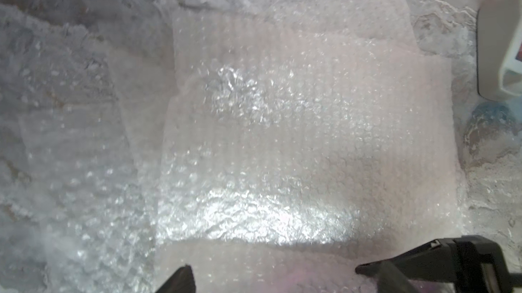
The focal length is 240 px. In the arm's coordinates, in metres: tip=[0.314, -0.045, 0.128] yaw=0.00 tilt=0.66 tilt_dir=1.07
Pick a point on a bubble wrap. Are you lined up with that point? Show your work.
Bubble wrap: pixel (97, 229)
Going straight down, the gripper lands at: (238, 217)
Offset right in the picture ≈ -0.097 m
Offset up in the picture ≈ -0.001 m
Picture right, in the arm's axes = (cos(yaw), sin(yaw)) = (cos(0.00), sin(0.00)) = (1.000, 0.000)
Picture up, in the arm's axes = (-sin(yaw), cos(yaw)) = (0.000, 1.000)
Move = offset right × picture right + offset up × picture up = -0.097 × (1.000, 0.000) + (-0.001) × (0.000, 1.000) = (-0.097, -0.001) m
Goal = tip + move = (0.314, -0.045) + (-0.097, -0.001) = (0.217, -0.046) m
Distance to move = √((-0.097)² + (-0.001)²) = 0.097 m
Lined up (within 0.02 m)? 0.097 ≥ 0.02, so no
